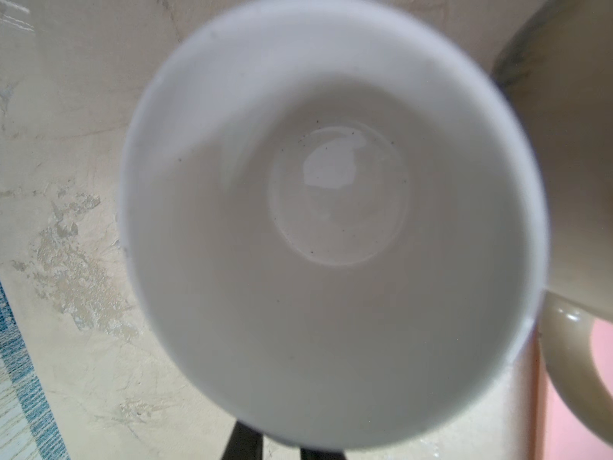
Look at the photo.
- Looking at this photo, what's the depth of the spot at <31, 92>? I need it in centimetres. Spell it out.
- Seventeen centimetres.
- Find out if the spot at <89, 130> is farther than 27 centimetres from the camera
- No.
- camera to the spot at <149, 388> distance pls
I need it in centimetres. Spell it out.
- Twenty-two centimetres.
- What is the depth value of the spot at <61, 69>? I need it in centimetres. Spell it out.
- Sixteen centimetres.
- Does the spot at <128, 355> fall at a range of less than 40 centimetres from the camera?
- Yes.
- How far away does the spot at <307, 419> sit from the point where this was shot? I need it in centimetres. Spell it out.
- Six centimetres.
